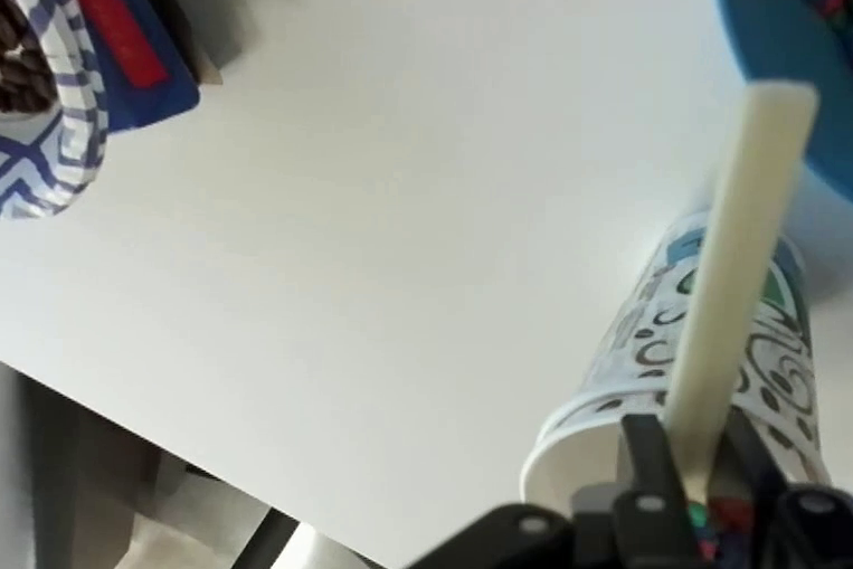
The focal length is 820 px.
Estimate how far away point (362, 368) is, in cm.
42.3
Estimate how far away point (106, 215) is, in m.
0.399
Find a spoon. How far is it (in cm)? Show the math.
Position in the image: (736, 272)
Endpoints: (695, 278), (761, 297)
Apparent size = sqrt((761 - 695)**2 + (297 - 278)**2) = 69 px
Actual size ~ 1.2 cm
Depth = focal length * actual size / apparent size = 820 * 1.2 / 69 = 14.3 cm
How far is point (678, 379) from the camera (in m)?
0.156
